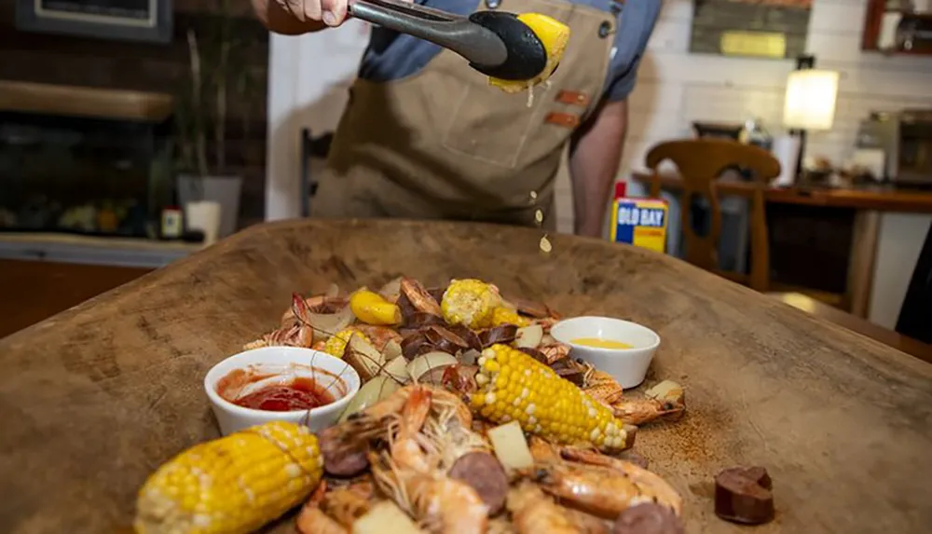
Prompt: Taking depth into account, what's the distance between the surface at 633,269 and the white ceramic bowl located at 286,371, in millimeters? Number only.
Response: 327

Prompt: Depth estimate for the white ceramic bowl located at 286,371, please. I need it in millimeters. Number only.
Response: 707

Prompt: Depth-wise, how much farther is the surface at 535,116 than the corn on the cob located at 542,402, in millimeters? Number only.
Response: 369

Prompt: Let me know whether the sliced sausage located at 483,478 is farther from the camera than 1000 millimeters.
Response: no

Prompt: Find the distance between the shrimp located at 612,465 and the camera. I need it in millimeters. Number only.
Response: 629

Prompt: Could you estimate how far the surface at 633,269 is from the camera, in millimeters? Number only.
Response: 923

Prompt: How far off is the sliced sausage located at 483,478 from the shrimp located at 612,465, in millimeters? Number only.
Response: 80

